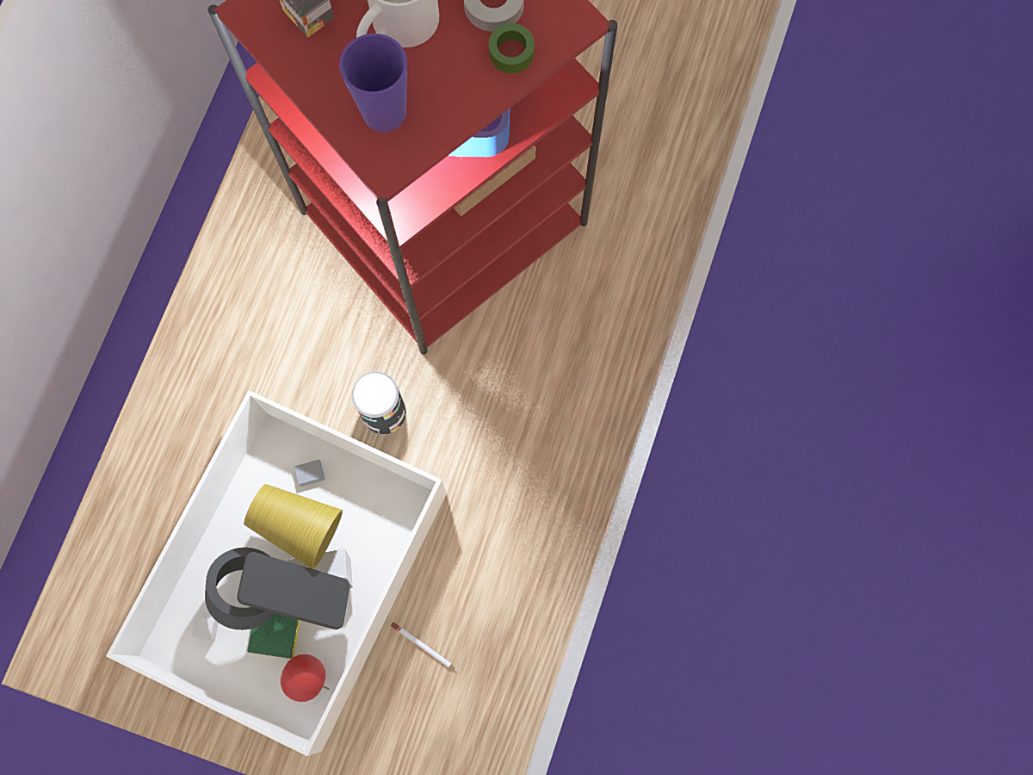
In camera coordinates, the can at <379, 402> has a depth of 1.6 metres.
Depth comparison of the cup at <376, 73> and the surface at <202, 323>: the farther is the surface at <202, 323>.
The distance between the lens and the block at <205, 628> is 1.7 metres.
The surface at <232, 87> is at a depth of 2.6 metres.
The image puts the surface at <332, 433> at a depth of 1.6 metres.
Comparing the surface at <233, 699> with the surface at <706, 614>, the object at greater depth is the surface at <706, 614>.
